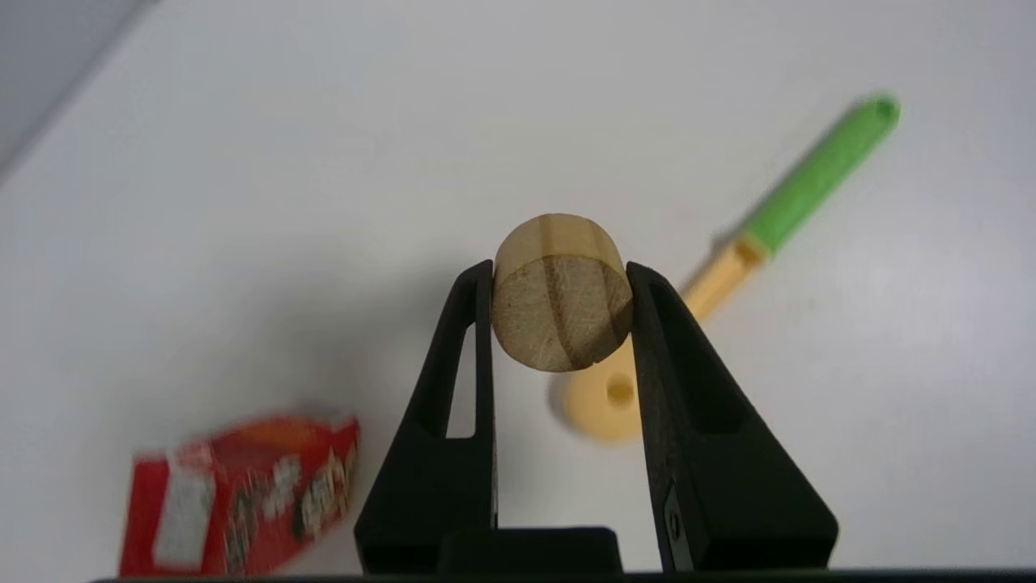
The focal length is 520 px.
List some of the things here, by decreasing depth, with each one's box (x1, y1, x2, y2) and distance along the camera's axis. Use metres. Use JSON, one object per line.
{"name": "spoon with green handle", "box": [565, 96, 900, 442], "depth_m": 0.195}
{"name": "red snack packet", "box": [119, 414, 359, 577], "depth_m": 0.161}

